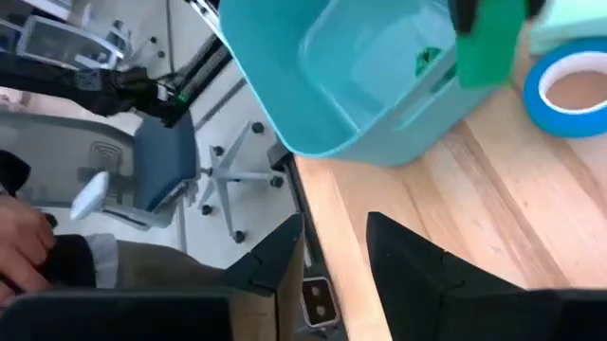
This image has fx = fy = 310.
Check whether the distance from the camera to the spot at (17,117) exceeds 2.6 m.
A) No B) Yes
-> A
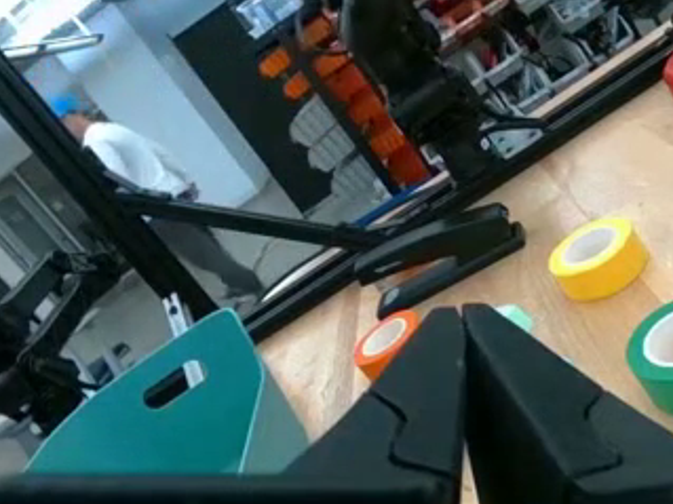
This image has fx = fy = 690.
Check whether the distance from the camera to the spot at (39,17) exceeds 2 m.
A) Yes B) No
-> A
